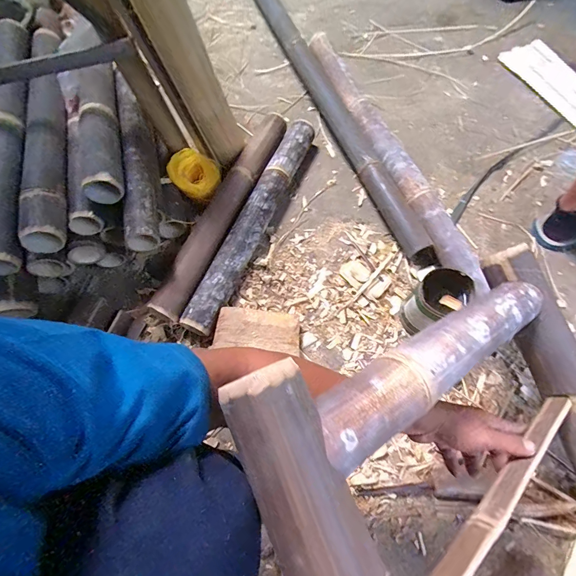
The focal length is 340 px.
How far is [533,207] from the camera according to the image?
2.630ft

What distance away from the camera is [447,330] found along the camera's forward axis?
0.36m

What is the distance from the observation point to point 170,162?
2.675 feet

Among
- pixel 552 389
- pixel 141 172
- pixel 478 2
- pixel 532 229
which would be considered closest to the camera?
pixel 552 389

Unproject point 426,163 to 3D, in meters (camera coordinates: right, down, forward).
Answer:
(0.357, -0.321, 0.872)

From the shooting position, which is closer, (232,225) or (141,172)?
(141,172)

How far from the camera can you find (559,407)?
1.550 ft

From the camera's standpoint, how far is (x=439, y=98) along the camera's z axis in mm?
959

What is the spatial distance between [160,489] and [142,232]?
46.6 centimetres

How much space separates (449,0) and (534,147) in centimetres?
67.3

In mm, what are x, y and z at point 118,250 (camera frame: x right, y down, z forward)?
(-373, -83, 745)

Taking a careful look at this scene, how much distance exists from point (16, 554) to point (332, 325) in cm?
57.6

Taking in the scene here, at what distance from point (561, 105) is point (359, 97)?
55.7 cm

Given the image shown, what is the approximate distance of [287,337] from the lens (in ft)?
2.14

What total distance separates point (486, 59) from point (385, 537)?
126.0 centimetres

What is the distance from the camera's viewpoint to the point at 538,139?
875 mm

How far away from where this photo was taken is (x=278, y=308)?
0.73 meters

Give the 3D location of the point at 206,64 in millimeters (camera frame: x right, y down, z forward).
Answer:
(-158, -434, 659)

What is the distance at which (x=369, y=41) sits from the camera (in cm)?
109.0

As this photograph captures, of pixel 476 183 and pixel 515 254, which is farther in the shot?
pixel 476 183

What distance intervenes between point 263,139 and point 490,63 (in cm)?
74.1

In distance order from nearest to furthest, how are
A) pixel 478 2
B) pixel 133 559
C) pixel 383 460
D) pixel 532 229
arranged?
pixel 133 559 → pixel 383 460 → pixel 532 229 → pixel 478 2

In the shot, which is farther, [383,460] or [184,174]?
[184,174]
